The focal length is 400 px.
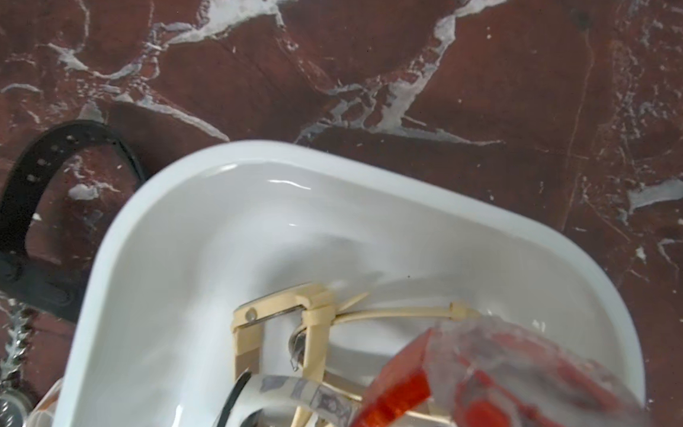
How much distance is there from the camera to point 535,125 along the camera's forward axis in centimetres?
18.5

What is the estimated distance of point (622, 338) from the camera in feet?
0.377

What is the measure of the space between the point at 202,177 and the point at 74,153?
10.0cm

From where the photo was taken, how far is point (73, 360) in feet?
0.357

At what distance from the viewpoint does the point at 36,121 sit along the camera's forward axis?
18.1cm

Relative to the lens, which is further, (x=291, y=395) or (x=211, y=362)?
(x=211, y=362)

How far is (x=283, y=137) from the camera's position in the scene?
7.18 inches

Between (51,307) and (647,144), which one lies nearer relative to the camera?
(51,307)

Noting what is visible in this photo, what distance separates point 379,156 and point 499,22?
3.00 inches

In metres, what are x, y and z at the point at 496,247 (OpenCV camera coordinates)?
(0.050, 0.011, 0.131)

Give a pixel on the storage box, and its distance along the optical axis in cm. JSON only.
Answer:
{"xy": [151, 254], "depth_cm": 12.1}

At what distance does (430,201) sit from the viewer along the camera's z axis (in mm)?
116

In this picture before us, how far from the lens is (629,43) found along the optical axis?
18.9cm

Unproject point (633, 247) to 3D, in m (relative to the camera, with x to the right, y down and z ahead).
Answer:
(0.130, 0.015, 0.182)

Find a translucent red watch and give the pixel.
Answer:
(533, 421)

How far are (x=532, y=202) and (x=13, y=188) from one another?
0.710ft

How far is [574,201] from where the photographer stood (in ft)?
0.601

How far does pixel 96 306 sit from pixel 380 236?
101 mm
